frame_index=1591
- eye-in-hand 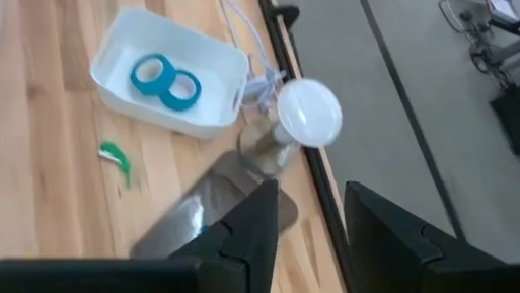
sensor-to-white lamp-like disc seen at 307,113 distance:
0.4 metres.
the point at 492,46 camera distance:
2.8 metres.
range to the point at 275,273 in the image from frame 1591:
0.5 metres.
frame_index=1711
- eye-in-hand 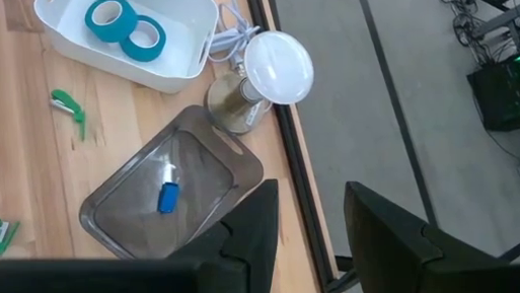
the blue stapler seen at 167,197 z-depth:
0.4 metres.
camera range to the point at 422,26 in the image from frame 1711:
2.5 metres.
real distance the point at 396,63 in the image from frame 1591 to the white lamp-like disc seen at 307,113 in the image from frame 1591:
2.1 metres.
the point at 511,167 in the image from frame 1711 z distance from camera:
2.5 metres.
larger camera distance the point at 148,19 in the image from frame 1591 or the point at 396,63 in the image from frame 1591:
The point at 396,63 in the image from frame 1591.
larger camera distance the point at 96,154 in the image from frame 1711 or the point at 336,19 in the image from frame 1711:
The point at 336,19 in the image from frame 1711.
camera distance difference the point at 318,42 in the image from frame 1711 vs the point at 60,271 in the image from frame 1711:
1.9 metres.
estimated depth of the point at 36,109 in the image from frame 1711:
0.4 metres.
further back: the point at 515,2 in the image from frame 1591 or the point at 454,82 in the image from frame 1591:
The point at 515,2 in the image from frame 1591.
